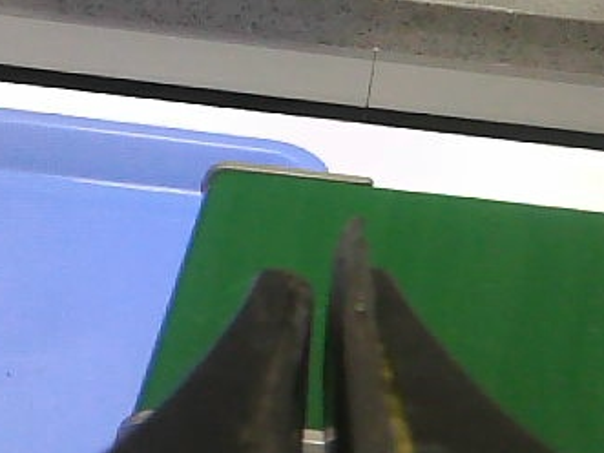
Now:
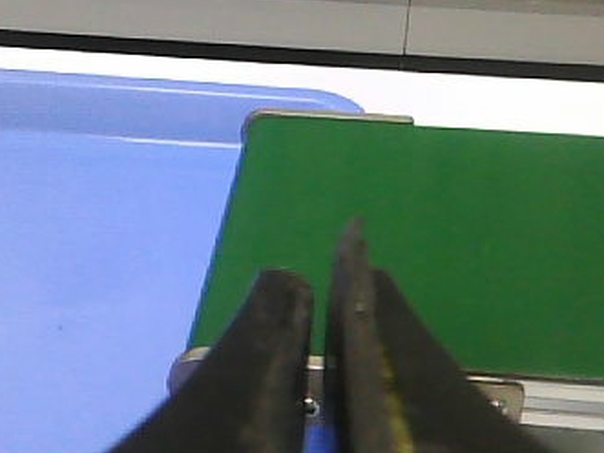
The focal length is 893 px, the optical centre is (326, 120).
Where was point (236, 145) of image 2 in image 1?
[195, 193]
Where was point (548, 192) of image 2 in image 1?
[497, 262]
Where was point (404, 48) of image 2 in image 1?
[366, 101]
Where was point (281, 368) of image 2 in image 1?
on the gripper
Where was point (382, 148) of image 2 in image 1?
[339, 209]
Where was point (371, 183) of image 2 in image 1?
[326, 244]
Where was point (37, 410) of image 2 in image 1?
out of view
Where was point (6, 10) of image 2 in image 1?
out of view
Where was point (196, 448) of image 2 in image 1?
on the gripper
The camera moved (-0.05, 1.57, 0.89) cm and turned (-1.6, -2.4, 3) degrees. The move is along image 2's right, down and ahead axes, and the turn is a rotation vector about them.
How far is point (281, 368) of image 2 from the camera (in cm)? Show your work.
In image 1: it moves with the camera, so can't triangulate
Depth by eye ≈ 8.7 cm
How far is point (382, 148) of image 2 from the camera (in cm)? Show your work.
In image 1: (339, 209)
Lens distortion: small
Without the rotation = (339, 209) rotated by (1.6, 2.4, -3) degrees = (380, 182)
Disparity in y = 182 - 148 = 34 px
Pixels from centre = 182 - 120 = 62 px
Depth = (focal length · move down - pixels from centre · move ahead) / disparity = (893 · 1.57 - 62 · 0.89) / 34 = (1402.01 - 55.18) / 34 = 1346.83 / 34 = 39.6 cm
